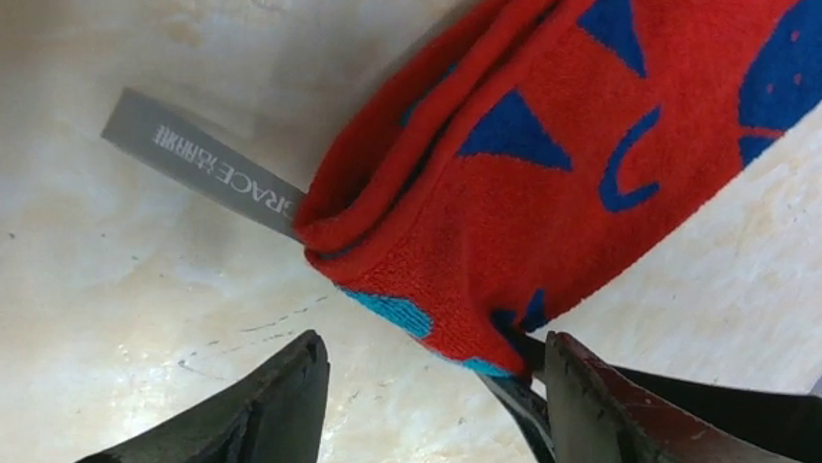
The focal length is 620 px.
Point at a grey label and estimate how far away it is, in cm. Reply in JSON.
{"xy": [206, 164], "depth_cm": 14.3}
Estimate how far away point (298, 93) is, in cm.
14.7
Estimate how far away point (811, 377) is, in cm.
63.0
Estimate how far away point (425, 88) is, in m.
0.162
